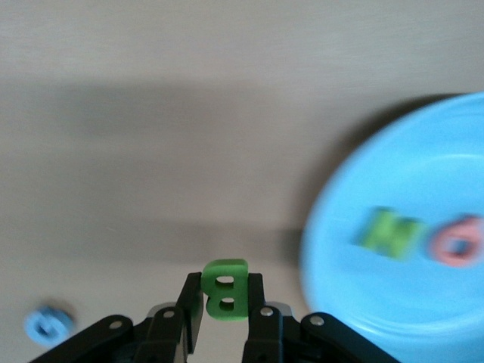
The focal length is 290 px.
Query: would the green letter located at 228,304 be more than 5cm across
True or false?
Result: False.
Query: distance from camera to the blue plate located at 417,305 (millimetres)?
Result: About 215mm.
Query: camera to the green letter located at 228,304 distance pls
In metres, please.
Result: About 0.150m.
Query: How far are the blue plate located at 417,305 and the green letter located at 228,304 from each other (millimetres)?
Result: About 155mm.
